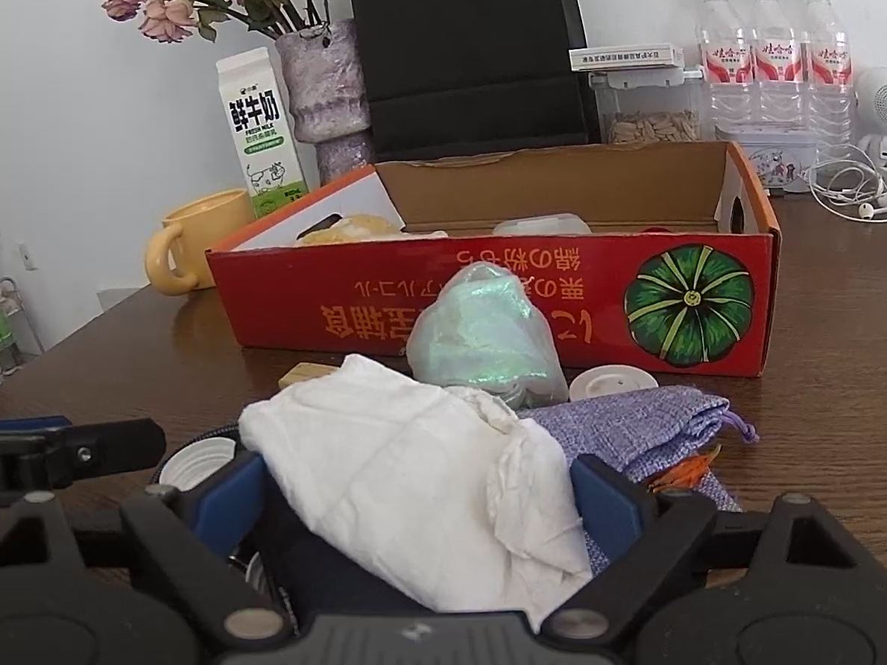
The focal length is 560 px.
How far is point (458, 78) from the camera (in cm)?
56.3
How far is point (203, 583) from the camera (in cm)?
6.3
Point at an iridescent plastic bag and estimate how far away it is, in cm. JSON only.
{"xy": [486, 338], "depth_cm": 19.8}
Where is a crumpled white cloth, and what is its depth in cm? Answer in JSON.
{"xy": [412, 493], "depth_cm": 12.1}
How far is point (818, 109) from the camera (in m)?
0.455
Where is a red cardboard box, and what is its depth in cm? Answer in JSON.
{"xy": [299, 306], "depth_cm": 32.4}
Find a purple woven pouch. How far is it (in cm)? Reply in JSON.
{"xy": [633, 434], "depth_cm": 15.7}
